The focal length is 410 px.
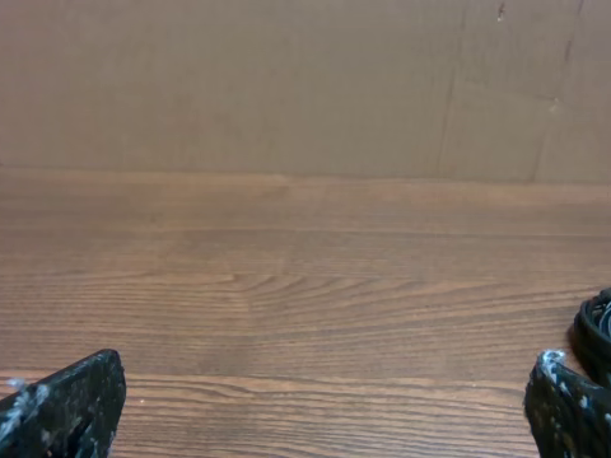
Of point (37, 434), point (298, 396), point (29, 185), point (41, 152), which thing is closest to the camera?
point (37, 434)

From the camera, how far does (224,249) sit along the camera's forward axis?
0.449m

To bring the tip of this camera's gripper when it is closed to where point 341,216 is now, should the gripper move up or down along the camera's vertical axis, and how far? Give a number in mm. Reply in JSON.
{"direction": "up", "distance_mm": 49}

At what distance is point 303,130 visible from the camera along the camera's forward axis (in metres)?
0.600

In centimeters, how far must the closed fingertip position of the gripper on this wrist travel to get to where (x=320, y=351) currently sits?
23.4

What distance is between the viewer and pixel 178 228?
0.491 meters

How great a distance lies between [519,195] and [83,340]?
21.49 inches

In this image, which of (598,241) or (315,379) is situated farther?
(598,241)

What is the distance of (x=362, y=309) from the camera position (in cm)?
36.4

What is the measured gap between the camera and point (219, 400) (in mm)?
285

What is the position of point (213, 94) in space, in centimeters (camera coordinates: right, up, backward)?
(-12.7, 18.7, -58.3)

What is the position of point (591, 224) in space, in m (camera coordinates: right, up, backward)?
(0.356, 0.006, -0.490)

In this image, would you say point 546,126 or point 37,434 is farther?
point 546,126

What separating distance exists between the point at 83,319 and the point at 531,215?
0.508 metres

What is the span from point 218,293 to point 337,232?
0.161 m

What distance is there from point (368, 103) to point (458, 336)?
1.182 feet

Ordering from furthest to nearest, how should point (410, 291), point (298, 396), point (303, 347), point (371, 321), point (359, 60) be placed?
point (359, 60) > point (410, 291) > point (371, 321) > point (303, 347) > point (298, 396)

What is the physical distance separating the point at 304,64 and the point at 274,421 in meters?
0.450

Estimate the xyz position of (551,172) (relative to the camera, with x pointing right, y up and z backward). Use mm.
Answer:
(374, 86, -603)

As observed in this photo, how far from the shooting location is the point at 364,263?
42.5 cm

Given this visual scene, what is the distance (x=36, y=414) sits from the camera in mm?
70

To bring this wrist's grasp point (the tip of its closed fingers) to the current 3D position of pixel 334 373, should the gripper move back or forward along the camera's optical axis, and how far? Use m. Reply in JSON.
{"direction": "forward", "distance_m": 0.207}

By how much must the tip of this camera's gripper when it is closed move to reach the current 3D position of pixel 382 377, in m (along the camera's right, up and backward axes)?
(0.052, -0.075, -0.204)

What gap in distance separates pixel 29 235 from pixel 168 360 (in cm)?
27.7

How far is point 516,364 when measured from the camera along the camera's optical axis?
1.004 feet

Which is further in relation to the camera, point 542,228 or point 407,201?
point 407,201

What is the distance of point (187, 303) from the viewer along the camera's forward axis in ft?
1.225
